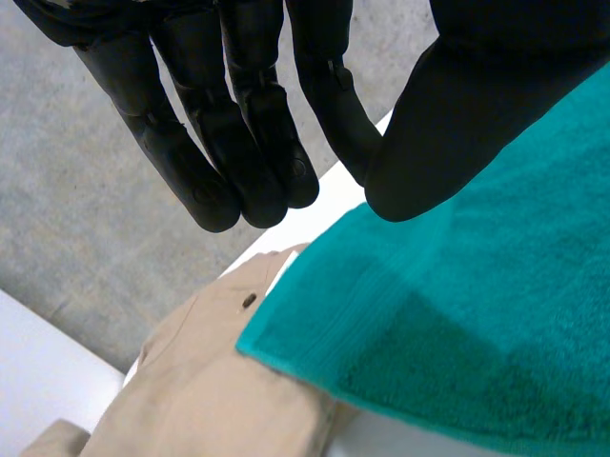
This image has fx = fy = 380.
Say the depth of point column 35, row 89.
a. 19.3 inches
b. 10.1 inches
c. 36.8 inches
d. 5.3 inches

a

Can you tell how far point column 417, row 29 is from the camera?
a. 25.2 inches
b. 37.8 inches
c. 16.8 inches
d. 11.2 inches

a

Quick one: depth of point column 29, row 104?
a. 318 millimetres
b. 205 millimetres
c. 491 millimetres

c

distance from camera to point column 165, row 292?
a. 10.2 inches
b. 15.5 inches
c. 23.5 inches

c

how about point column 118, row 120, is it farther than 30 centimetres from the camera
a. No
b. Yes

b

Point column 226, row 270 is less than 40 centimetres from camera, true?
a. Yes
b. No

b

